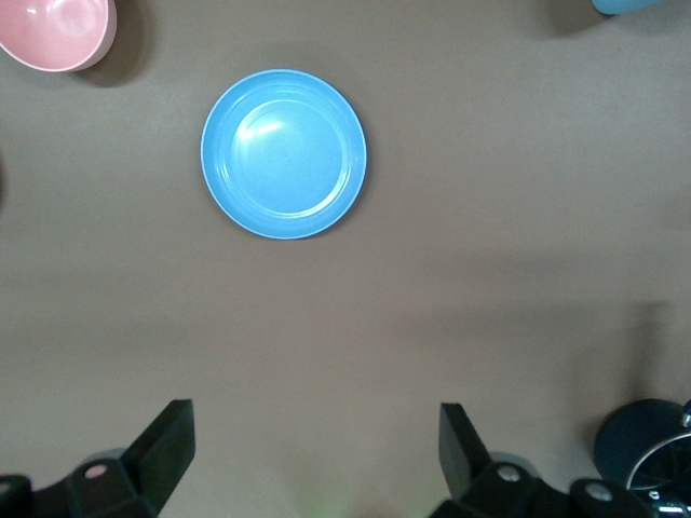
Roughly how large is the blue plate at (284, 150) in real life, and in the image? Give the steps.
Real size ≈ 19.9 cm
Edges: (283, 70), (283, 239)
Size in pixels = 239 - 70 = 169 px
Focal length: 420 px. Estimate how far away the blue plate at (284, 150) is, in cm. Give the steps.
Distance from the camera = focal length × real size / size in pixels = 420 × 19.9 / 169 = 49.5 cm
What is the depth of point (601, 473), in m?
0.58
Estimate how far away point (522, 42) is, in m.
0.49
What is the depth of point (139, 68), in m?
0.50
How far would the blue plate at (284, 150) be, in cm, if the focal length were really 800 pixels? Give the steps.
Distance from the camera = focal length × real size / size in pixels = 800 × 19.9 / 169 = 94.2 cm
